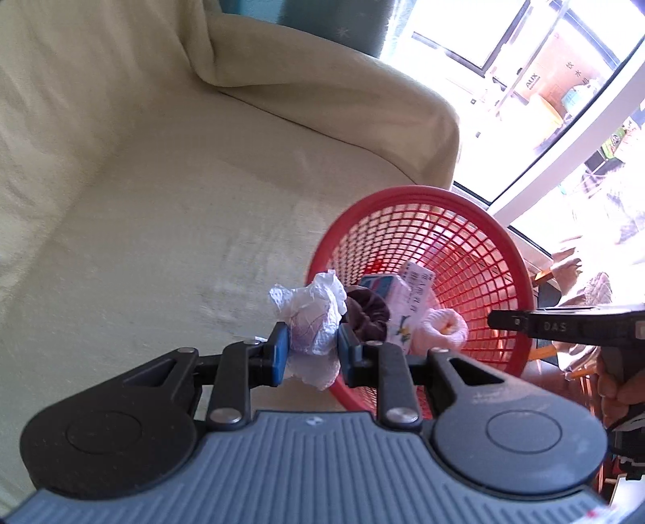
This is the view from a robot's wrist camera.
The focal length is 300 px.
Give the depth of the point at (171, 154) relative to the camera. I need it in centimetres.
44.7 cm
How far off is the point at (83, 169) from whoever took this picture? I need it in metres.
0.362 m
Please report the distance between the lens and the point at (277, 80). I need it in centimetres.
50.3 cm
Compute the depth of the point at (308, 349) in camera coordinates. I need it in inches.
5.2 in
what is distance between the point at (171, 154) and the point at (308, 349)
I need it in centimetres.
44.8 cm
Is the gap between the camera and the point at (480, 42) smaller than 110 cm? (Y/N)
N
